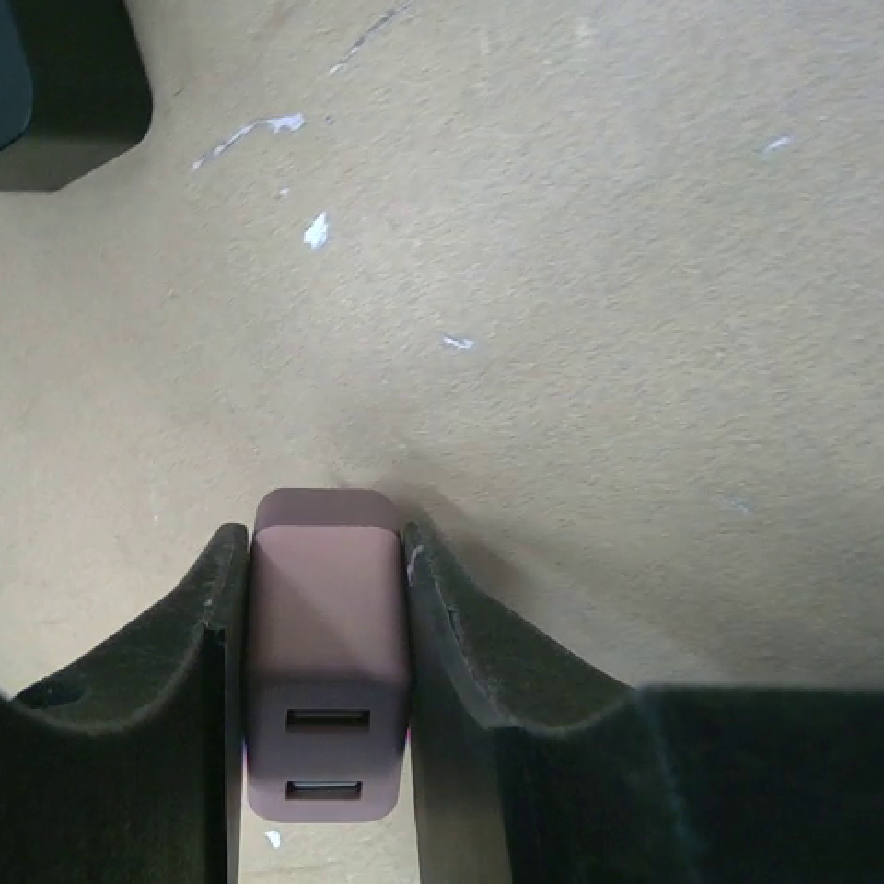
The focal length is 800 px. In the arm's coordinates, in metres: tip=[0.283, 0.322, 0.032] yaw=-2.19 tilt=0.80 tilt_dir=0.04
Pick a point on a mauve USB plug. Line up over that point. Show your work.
Mauve USB plug: at (326, 636)
Where the gripper would land: (392, 500)
Error right in the image ≈ 0.016 m (measured parallel to the ground, though from here the point appears left of the landing spot)
Error up in the image ≈ -0.003 m
Image right, in the arm's axes = (cos(yaw), sin(yaw)) = (cos(-2.19), sin(-2.19)) = (-0.580, -0.814)
Image up, in the arm's axes = (-sin(yaw), cos(yaw)) = (0.814, -0.580)
Move = error right · image right + error up · image up = 0.016 · (-0.580, -0.814) + (-0.003) · (0.814, -0.580) = (-0.012, -0.011) m
New position = tip + move = (0.283, 0.322) + (-0.012, -0.011) = (0.271, 0.311) m
Distance to move = √((-0.012)² + (-0.011)²) = 0.016 m
Lined up to begin with (within 0.02 m)? 0.016 < 0.02, so yes
